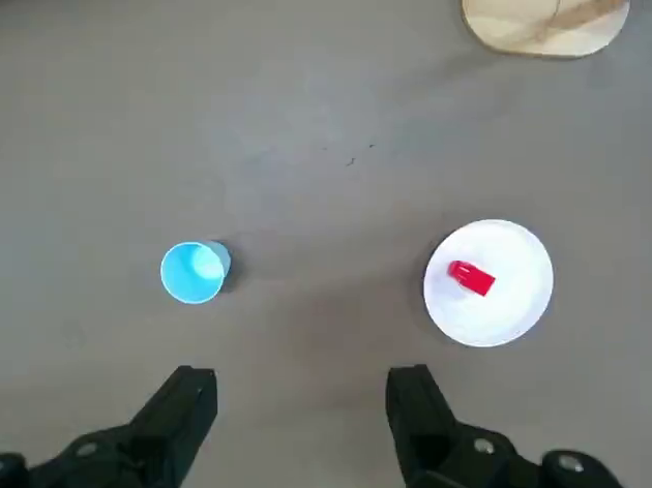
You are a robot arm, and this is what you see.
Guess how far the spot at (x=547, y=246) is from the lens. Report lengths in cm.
roughly 56.9 centimetres

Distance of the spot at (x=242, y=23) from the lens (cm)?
roughly 51.8 centimetres

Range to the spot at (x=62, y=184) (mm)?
roughly 547 millimetres

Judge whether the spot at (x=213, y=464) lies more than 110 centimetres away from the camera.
nope

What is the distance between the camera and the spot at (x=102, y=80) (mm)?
roughly 526 millimetres

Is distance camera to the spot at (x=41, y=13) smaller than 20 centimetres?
nope

